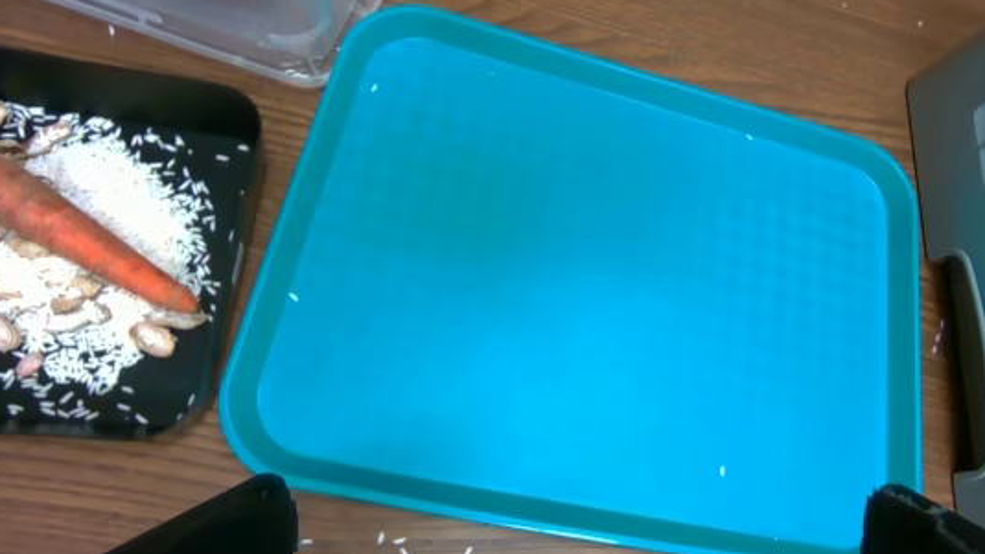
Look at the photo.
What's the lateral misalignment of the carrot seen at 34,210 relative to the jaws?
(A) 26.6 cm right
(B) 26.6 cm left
B
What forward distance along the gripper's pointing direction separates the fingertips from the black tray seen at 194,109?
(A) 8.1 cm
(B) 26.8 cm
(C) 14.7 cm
B
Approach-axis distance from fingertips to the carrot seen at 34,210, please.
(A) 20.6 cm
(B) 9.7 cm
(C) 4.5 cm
A
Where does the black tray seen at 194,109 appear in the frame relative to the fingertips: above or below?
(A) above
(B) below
A
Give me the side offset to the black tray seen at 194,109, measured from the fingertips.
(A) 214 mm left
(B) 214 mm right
A
